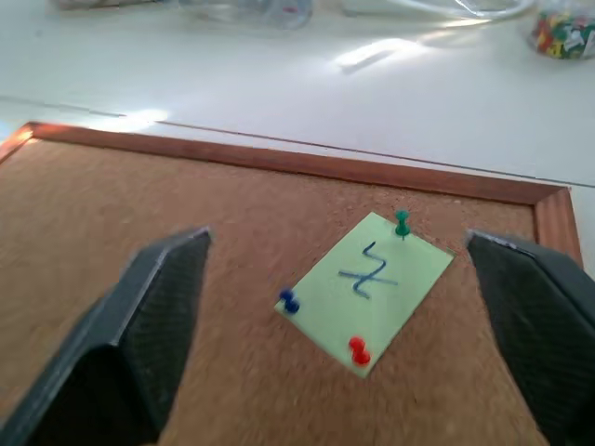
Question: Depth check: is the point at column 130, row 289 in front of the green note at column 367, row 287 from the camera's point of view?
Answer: yep

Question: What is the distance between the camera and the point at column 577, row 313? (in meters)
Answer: ~0.061 meters

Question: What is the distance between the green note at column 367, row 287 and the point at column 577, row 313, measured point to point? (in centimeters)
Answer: ~11.6 centimeters

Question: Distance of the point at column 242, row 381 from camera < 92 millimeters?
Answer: nope

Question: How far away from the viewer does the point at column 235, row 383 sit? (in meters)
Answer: ~0.154 meters

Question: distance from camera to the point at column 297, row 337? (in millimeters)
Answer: ~164 millimeters

